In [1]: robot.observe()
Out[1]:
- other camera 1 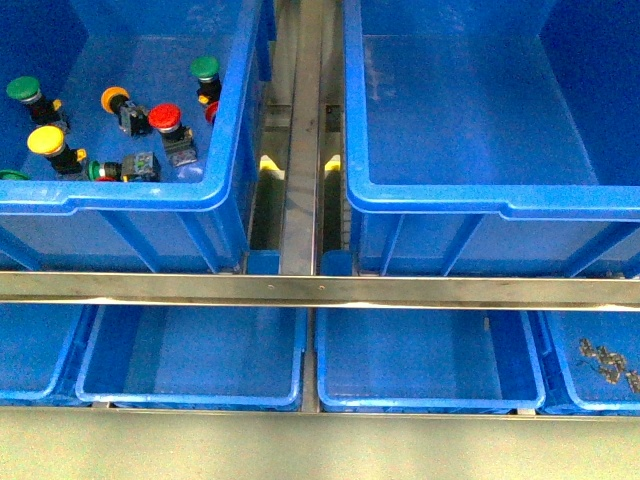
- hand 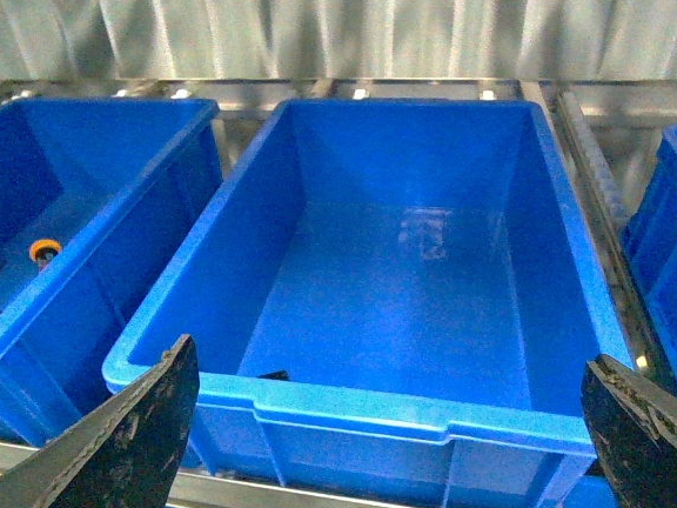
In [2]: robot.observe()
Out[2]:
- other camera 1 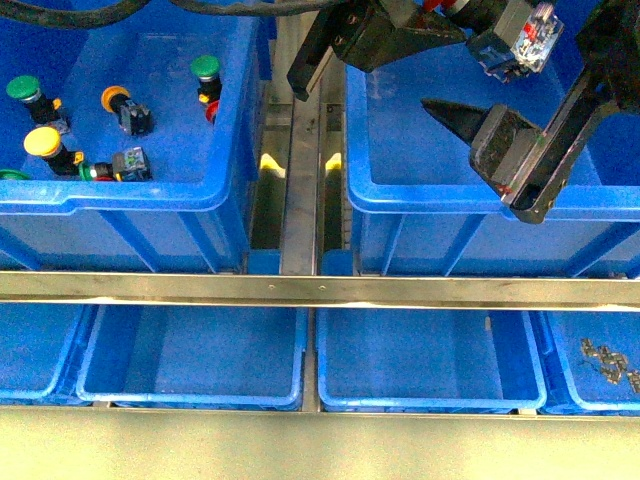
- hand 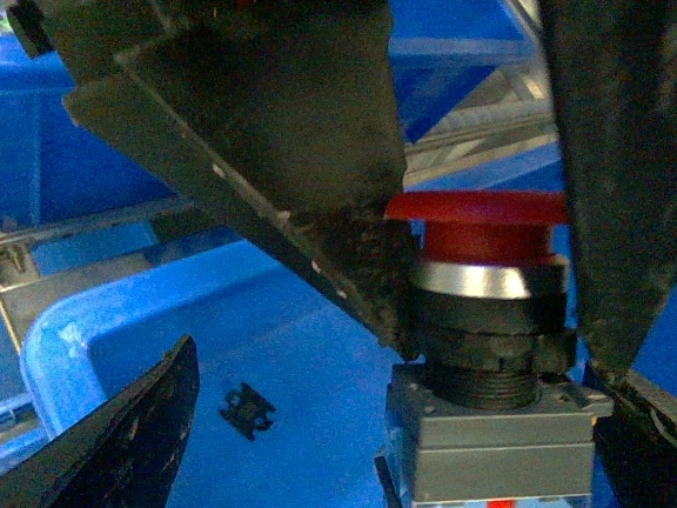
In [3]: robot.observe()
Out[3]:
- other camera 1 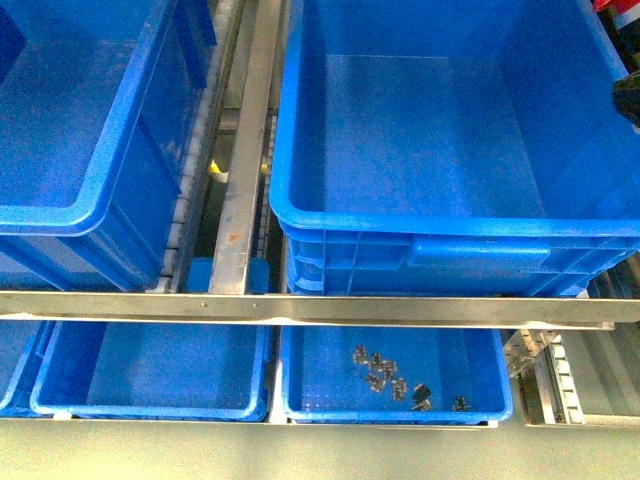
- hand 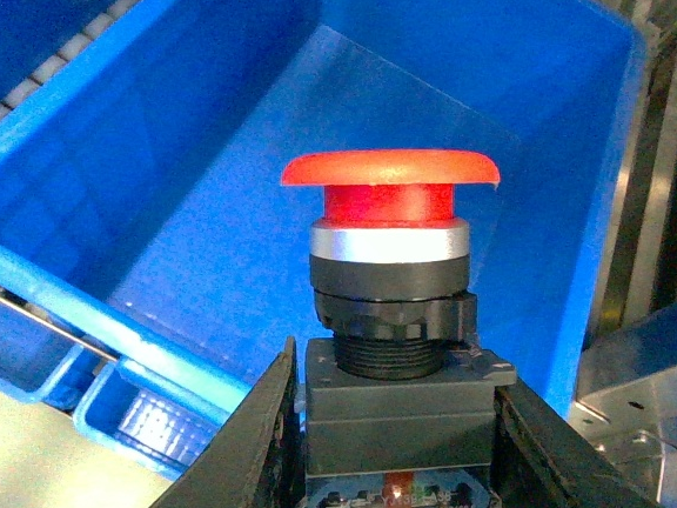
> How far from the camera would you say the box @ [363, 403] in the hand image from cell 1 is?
0.286 metres.
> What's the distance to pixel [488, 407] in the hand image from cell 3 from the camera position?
0.080 metres.
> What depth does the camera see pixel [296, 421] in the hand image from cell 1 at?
0.292 metres.
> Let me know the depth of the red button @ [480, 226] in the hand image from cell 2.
0.071 metres.
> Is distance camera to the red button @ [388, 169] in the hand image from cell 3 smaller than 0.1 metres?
Yes.
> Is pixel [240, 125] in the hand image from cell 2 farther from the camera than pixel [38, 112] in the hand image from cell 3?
No.
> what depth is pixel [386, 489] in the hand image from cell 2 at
0.083 metres.
